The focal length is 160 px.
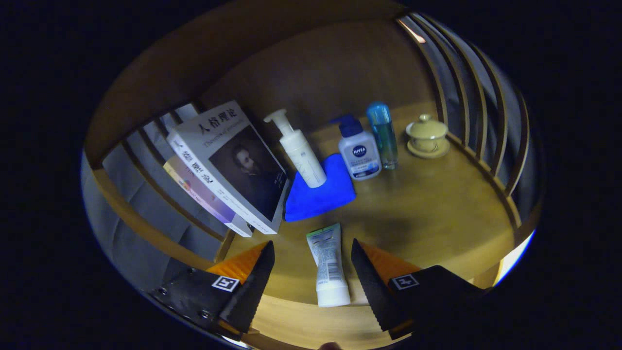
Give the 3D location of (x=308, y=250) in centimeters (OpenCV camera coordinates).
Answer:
(-1.0, 12.5, 23.2)

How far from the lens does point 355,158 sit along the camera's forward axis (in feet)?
0.864

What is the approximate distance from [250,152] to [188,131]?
132 millimetres

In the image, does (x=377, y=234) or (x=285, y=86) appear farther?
(x=285, y=86)

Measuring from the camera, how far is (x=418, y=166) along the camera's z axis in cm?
26.1

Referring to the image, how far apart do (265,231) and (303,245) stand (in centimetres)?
8.5

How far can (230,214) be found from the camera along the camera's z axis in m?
0.266

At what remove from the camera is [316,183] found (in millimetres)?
313

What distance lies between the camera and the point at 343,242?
219 millimetres

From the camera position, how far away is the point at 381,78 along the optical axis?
234 mm

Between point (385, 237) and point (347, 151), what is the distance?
0.166 metres

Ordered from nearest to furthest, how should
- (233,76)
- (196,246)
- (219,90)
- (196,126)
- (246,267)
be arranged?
(246,267)
(196,126)
(233,76)
(219,90)
(196,246)

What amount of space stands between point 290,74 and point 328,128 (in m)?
0.165

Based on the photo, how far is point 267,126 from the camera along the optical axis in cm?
34.6

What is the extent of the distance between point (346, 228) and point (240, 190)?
18.0 centimetres

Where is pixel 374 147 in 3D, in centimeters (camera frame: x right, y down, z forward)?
(10.0, -6.6, 25.0)

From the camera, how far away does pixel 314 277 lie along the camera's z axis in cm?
18.8

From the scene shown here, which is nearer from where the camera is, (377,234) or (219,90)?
(377,234)

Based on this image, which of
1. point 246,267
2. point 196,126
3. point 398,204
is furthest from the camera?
point 398,204

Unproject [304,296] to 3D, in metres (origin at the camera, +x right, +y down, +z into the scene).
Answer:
(-0.015, 0.186, 0.166)

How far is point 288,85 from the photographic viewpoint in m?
0.272

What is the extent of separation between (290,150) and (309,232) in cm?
16.5

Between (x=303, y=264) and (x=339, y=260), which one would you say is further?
(x=303, y=264)
